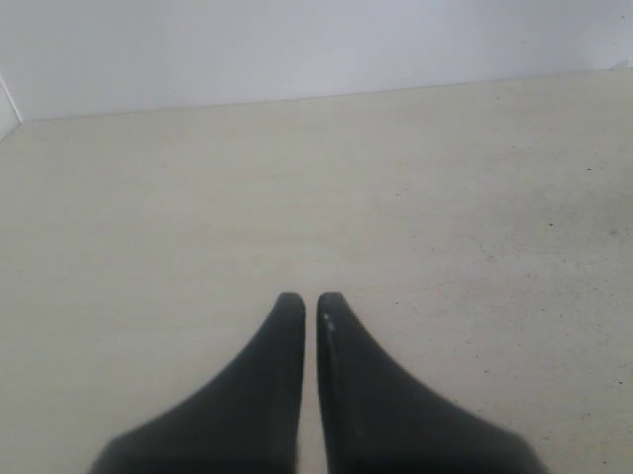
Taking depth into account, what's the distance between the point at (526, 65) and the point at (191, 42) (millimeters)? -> 440
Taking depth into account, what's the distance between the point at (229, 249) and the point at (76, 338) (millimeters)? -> 133
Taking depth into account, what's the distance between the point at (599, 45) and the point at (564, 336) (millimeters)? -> 475
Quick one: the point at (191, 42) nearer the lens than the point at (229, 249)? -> nope
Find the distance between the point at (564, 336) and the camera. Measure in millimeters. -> 313
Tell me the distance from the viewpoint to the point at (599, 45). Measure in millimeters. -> 626
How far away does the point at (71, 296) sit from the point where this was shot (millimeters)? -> 391
